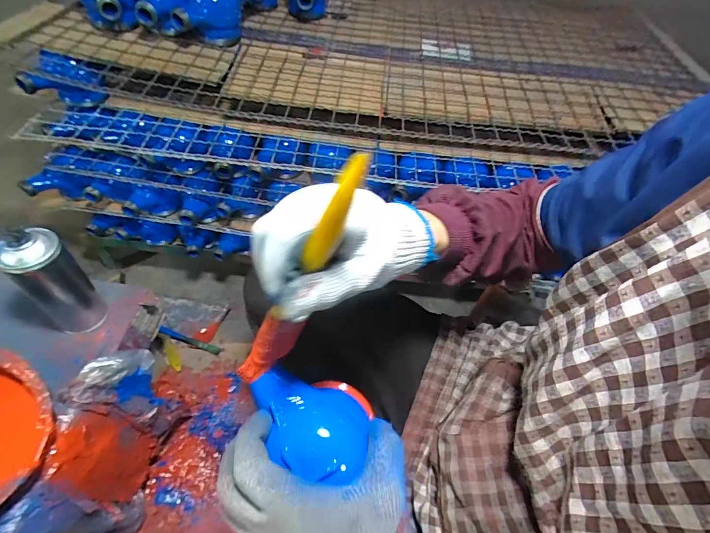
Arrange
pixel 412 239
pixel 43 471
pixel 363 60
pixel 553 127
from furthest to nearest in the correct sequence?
pixel 363 60 > pixel 553 127 > pixel 43 471 > pixel 412 239

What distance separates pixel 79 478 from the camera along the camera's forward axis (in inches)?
18.17

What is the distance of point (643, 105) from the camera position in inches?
25.57

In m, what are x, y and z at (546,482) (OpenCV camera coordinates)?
(0.148, 0.166, 0.283)

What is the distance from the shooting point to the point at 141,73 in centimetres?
58.6

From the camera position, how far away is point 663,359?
8.25 inches

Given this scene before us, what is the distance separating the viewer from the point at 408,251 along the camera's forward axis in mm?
274

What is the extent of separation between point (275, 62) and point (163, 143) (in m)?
0.24

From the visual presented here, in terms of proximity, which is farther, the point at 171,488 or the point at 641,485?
the point at 171,488

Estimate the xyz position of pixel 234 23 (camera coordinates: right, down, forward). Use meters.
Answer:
(-0.214, -0.430, 0.651)

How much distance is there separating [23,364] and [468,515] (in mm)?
510

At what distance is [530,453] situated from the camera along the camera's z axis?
0.28 meters

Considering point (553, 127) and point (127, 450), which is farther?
point (553, 127)

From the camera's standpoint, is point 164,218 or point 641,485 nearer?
point 641,485

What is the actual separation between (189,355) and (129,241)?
0.944 ft

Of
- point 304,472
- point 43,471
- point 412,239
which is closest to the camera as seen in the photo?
point 304,472

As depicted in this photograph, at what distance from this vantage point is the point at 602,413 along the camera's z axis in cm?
24.6

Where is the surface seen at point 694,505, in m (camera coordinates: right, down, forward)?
(0.153, 0.108, 0.166)

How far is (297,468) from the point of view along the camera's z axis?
0.24m

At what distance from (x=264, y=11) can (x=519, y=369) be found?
0.83 meters

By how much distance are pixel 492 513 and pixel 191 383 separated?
24.72 inches

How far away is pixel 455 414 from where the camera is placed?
0.40 meters

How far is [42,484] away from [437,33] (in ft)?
3.39
